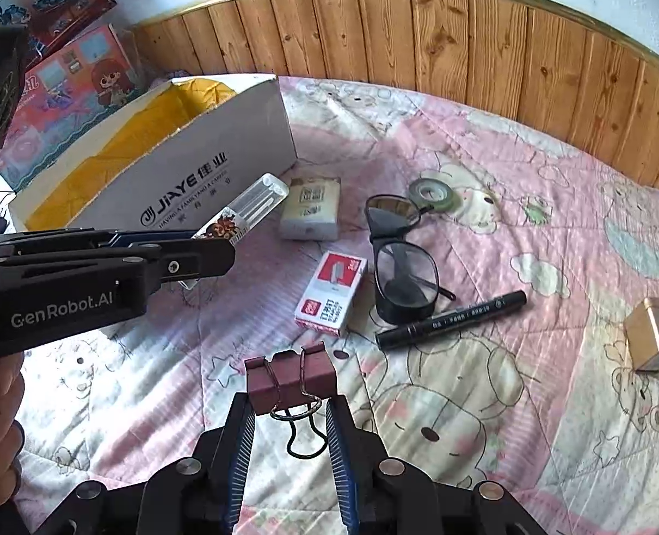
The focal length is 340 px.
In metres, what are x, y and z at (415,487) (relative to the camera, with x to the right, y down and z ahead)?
(0.021, 0.048, 0.062)

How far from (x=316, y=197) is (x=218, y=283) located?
0.124 meters

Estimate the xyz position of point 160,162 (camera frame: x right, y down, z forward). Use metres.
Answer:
(-0.139, -0.095, 0.250)

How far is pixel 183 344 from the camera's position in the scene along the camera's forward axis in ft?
0.848

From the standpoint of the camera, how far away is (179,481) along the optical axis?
5.9cm

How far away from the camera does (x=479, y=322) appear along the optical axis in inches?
9.69

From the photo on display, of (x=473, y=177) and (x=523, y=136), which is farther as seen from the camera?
(x=523, y=136)

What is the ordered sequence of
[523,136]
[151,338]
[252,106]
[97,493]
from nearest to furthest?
[97,493] → [151,338] → [252,106] → [523,136]

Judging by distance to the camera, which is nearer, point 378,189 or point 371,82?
point 378,189

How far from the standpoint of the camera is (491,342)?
234 mm

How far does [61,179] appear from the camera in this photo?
33.6 centimetres

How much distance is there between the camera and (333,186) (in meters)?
0.332

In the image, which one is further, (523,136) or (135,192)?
(523,136)

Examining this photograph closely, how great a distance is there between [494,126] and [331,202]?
1.080 feet

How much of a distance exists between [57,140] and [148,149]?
518 millimetres

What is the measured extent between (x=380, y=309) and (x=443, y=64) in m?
0.456

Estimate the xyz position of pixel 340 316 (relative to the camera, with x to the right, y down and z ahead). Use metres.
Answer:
(0.009, 0.036, 0.244)

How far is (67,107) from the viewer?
0.622 metres

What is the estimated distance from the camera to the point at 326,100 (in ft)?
1.743

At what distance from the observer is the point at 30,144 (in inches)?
22.39

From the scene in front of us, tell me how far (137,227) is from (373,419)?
0.245 m

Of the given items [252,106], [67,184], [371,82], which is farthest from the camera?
[371,82]
